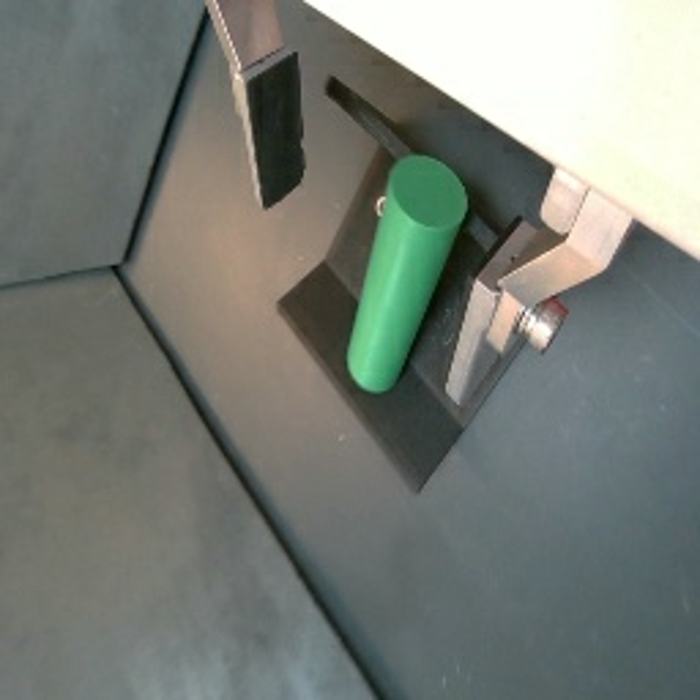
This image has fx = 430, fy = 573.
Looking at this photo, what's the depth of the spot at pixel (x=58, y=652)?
29.0 cm.
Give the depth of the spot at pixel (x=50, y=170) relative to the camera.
Somewhere near 34.7 cm.
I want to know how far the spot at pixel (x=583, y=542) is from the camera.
22.4 cm.
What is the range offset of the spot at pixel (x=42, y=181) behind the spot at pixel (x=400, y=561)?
The spot at pixel (x=42, y=181) sits 7.1 cm further back.
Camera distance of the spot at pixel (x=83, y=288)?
The spot at pixel (x=83, y=288) sits about 38.9 cm away.
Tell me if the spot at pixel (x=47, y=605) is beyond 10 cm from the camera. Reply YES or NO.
YES
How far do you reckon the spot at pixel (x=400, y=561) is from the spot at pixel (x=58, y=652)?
Just about 23.9 cm.
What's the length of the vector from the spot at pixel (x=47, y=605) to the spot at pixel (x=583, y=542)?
It comes to 35.0 cm.
